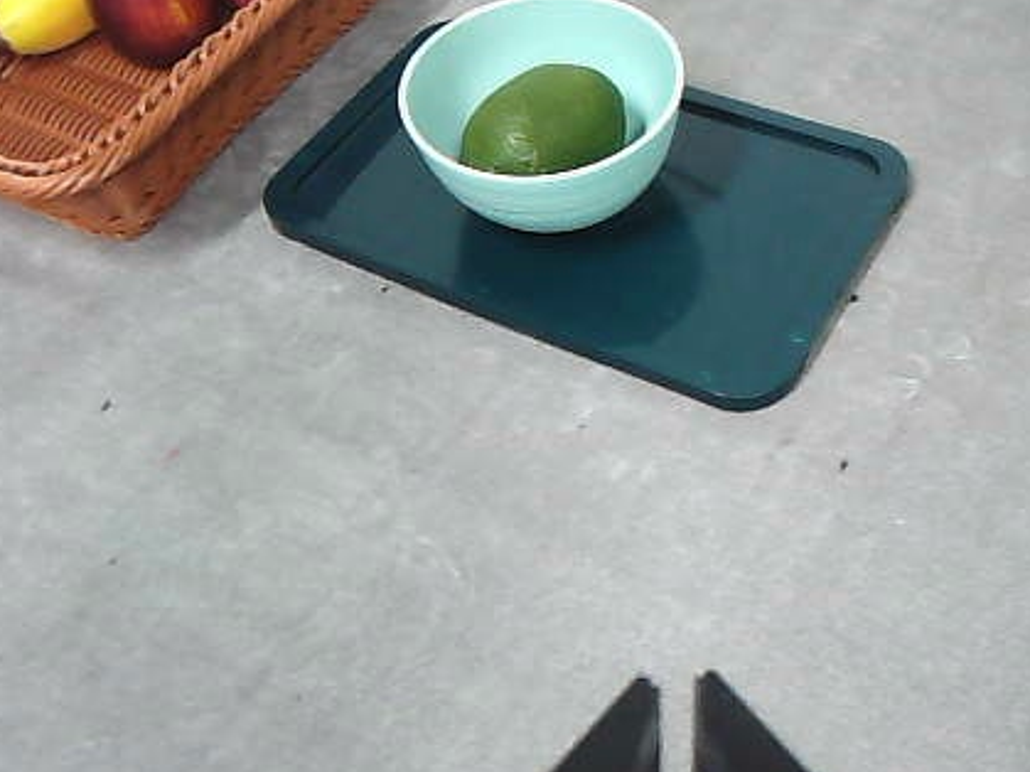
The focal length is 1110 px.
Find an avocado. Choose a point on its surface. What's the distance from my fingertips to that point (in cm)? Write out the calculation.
Where the fingertips would meet: at (680, 712), depth ≈ 12.3 cm
Avocado: at (546, 119), depth ≈ 45.4 cm
Ahead = object depth − fingertip depth = 45.4 − 12.3 = 33.1 cm
Right of the fingertips ≈ -5.2 cm
Down from the fingertips ≈ -16.4 cm
Straight-line distance = √(ahead² + right² + down²) = √(33.1² + (-5.2)² + (-16.4)²) = 37.3 cm
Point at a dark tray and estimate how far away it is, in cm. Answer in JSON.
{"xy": [726, 256], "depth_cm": 48.2}
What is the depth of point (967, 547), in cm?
40.0
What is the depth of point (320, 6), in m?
0.552
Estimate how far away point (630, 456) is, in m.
0.430
